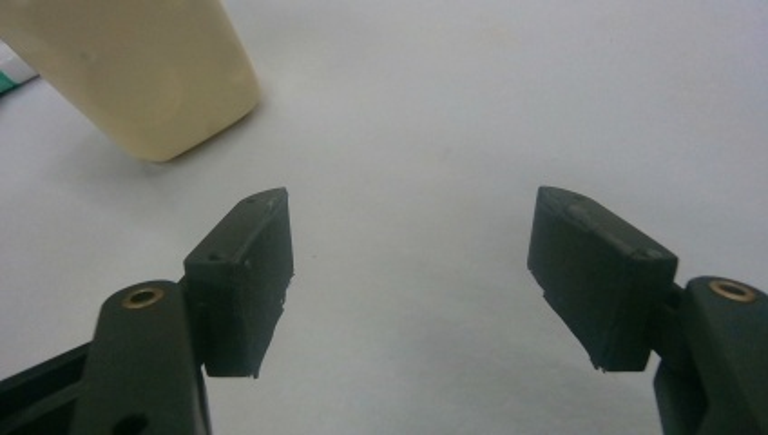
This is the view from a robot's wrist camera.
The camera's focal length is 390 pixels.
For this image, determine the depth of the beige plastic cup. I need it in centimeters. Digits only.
18.2
